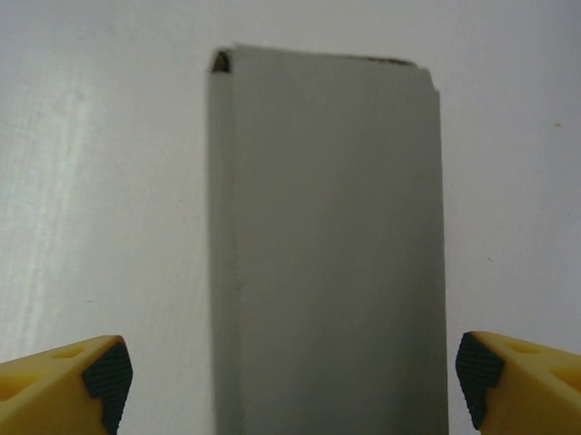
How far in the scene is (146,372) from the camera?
0.505ft

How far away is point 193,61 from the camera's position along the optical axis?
16.1cm

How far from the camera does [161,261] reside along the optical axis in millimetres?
156

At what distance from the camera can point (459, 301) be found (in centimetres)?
17.8

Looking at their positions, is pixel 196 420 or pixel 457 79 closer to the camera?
pixel 196 420

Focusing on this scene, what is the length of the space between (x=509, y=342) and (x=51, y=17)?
0.671ft

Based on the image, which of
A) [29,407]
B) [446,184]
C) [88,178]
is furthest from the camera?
[446,184]

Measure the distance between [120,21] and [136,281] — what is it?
11.5 cm

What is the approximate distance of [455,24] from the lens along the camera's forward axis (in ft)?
0.600

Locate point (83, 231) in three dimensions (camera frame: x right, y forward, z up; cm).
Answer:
(-8.9, 15.1, -0.6)

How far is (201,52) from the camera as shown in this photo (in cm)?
16.1

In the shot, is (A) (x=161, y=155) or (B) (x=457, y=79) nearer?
(A) (x=161, y=155)

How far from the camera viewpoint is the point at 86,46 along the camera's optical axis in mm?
153

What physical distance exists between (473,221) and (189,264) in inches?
5.59

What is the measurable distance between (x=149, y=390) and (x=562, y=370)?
150 mm

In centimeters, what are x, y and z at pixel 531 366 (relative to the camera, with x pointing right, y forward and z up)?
(4.8, 7.0, -3.0)

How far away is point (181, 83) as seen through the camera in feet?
0.523
